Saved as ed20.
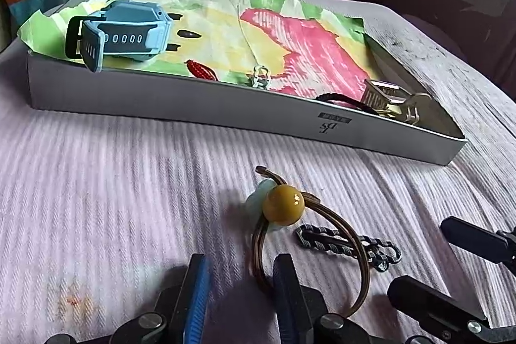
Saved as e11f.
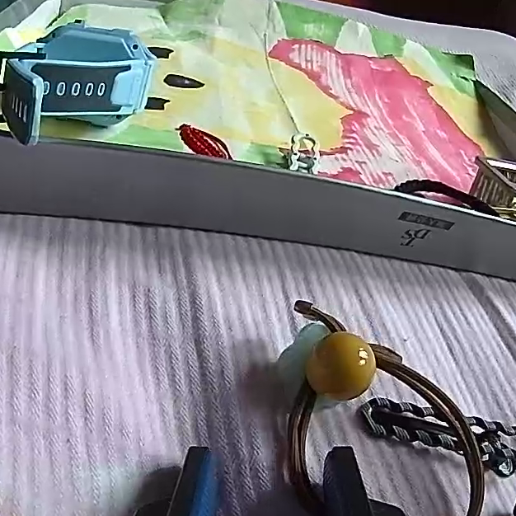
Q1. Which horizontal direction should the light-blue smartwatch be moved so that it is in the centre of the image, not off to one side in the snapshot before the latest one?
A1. right

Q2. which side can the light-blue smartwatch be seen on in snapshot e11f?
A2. left

